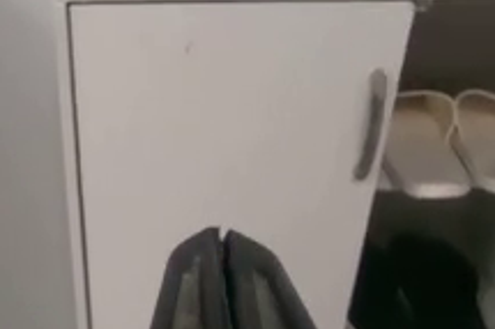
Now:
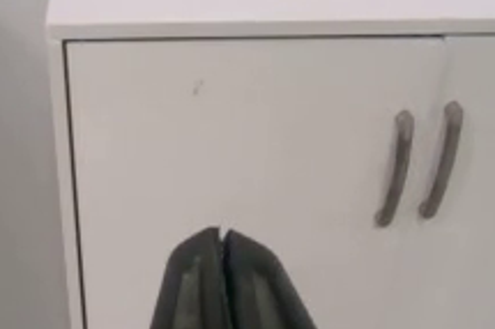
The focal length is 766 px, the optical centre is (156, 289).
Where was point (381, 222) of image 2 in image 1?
[358, 175]
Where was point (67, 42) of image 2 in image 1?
[71, 4]
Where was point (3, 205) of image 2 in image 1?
[9, 175]
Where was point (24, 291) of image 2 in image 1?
[28, 258]
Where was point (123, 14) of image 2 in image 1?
out of view
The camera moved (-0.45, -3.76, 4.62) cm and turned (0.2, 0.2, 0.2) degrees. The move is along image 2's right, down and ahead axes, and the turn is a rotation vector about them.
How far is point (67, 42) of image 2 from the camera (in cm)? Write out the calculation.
Match in image 1: (71, 4)
Lens distortion: small
With the camera's turn undone = (71, 4) rotated by (-0.2, -0.2, -0.2) degrees = (67, 7)
Parallax in y = 7 - 42 = -35 px
Pixels from centre = 7 - 289 = -282 px
Depth = (focal length * move down - pixels from centre * move ahead) / parallax = (766 * (-3.76) - (-282) * 4.62) / (-35) = (-2880.16 - (-1302.84)) / (-35) = -1577.32 / (-35) = 45.1 cm
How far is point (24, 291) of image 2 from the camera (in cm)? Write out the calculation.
Match in image 1: (28, 258)
Lens distortion: small
With the camera's turn undone = (28, 258) rotated by (-0.2, -0.2, -0.2) degrees = (25, 261)
Parallax in y = 261 - 291 = -30 px
Pixels from centre = 261 - 289 = -28 px
Depth = (focal length * move down - pixels from centre * move ahead) / parallax = (766 * (-3.76) - (-28) * 4.62) / (-30) = (-2880.16 - (-129.36)) / (-30) = -2750.8 / (-30) = 91.7 cm
